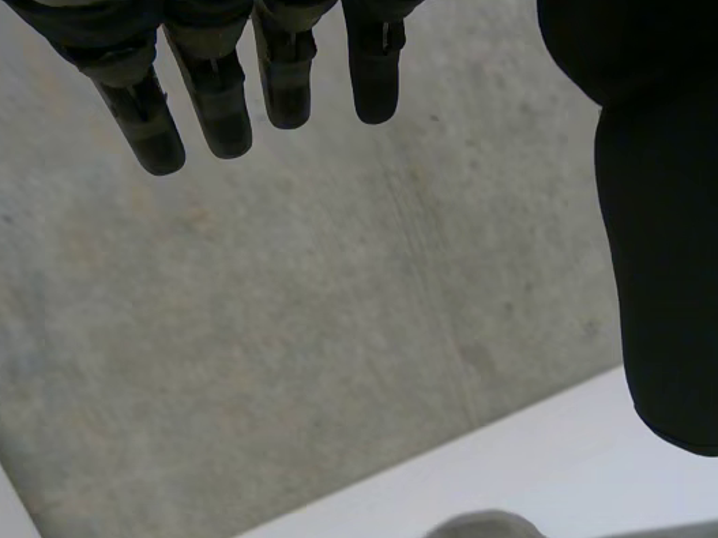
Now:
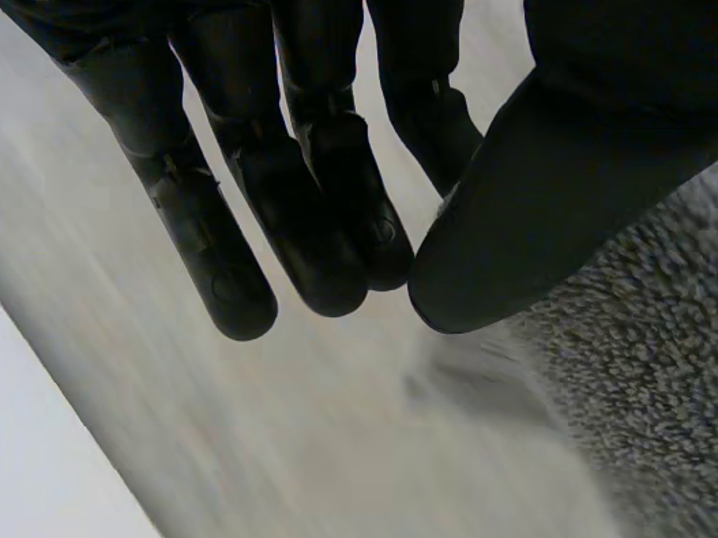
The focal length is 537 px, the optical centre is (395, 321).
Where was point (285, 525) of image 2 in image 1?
[78, 395]
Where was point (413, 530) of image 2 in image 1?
[189, 421]
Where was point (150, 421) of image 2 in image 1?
out of view
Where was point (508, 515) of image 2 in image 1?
[268, 424]
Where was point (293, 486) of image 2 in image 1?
[93, 365]
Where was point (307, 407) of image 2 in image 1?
[121, 303]
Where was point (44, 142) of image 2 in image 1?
out of view
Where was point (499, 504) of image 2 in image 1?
[263, 415]
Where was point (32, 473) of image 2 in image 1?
out of view
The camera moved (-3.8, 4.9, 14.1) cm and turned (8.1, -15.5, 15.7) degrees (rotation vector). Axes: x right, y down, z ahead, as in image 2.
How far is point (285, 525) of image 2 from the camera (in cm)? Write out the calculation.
In image 1: (78, 395)
Lens distortion: small
With the camera's turn undone = (78, 395) rotated by (-8.1, 15.5, -15.7) degrees = (280, 521)
Parallax in x = 280 − 285 = -5 px, too small to triangulate
Estimated depth ≈ 55.2 cm
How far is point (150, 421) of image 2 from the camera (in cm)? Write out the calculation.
In image 1: out of view, so can't triangulate
Estimated depth ≈ 55.9 cm
